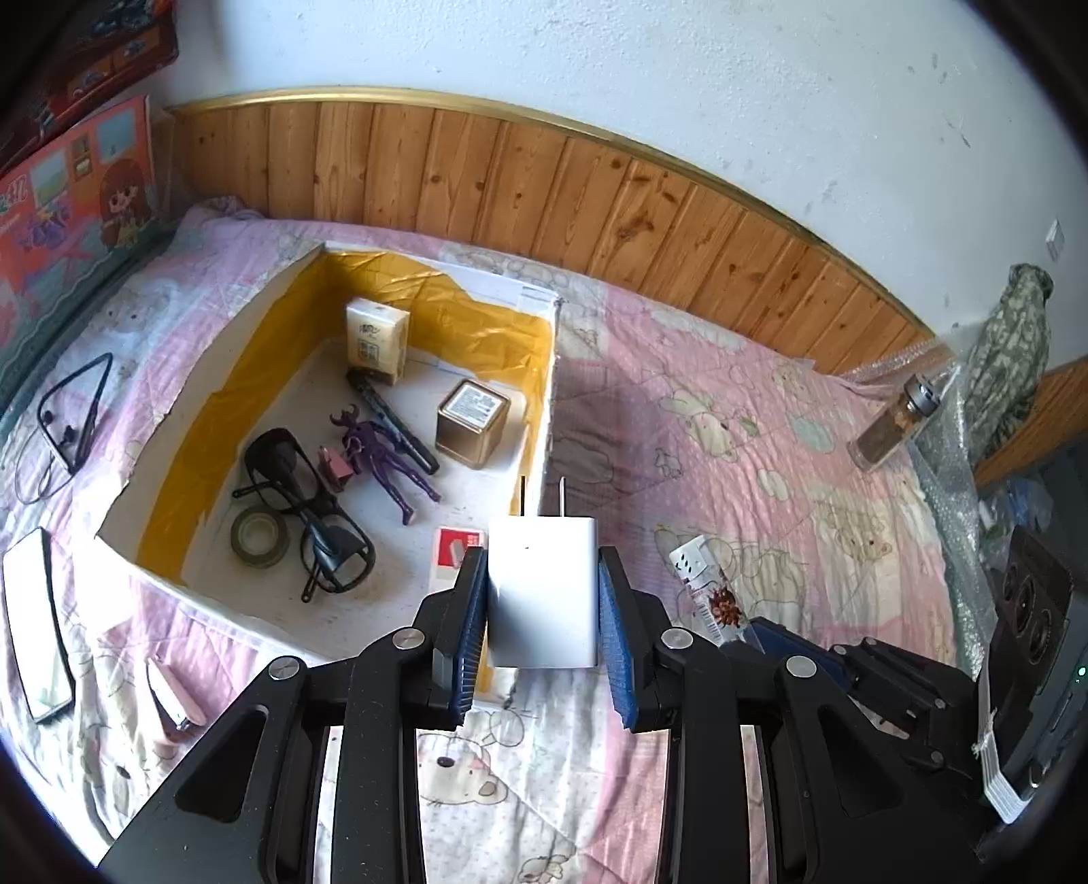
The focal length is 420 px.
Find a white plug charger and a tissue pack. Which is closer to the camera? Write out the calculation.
White plug charger: at (542, 585), depth: about 10.8 cm
Tissue pack: at (377, 340), depth: about 33.9 cm
Compare the depths: 10.8 < 33.9
Answer: white plug charger
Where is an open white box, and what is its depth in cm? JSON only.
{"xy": [204, 380], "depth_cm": 20.8}
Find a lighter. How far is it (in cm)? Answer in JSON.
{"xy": [706, 585], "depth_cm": 16.1}
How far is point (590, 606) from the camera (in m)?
0.105
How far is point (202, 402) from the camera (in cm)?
21.2
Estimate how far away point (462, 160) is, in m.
0.472
